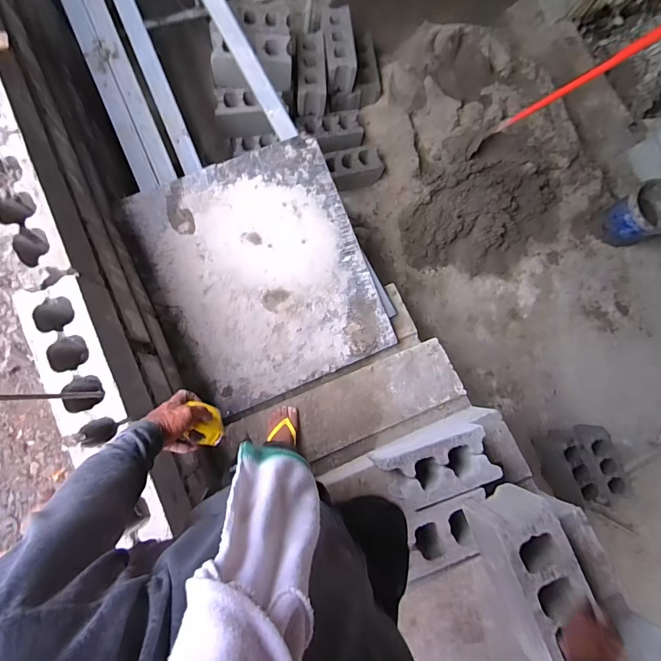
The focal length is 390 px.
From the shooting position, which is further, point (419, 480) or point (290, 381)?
point (290, 381)

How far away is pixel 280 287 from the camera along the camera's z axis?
1.724 m

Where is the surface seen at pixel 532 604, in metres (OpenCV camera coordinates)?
(0.487, 0.666, 0.970)

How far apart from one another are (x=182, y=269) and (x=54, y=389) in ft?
2.880

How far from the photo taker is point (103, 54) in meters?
1.662

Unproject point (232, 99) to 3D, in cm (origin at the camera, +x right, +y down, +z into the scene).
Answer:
(-57.9, -135.3, 225.5)

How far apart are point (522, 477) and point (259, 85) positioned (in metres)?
1.968

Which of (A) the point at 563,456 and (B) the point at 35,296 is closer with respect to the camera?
(B) the point at 35,296

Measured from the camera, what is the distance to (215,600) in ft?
0.542

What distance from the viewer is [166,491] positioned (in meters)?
1.061

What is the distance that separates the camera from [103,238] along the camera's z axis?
4.398 ft

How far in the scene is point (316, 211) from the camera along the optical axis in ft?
5.759

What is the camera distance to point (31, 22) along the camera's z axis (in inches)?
69.11

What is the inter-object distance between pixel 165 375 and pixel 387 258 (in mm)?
1743

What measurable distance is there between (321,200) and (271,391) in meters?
0.893

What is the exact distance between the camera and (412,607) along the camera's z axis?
112.4cm

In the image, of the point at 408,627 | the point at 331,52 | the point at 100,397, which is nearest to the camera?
the point at 100,397

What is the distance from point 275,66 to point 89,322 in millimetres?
1913

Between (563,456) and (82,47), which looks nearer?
(82,47)

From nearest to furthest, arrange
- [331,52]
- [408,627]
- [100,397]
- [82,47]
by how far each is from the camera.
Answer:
[100,397], [408,627], [82,47], [331,52]

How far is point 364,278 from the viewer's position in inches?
70.60

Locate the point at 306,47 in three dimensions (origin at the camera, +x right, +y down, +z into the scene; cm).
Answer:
(-15.2, -174.8, 240.6)

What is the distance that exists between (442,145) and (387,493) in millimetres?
2266
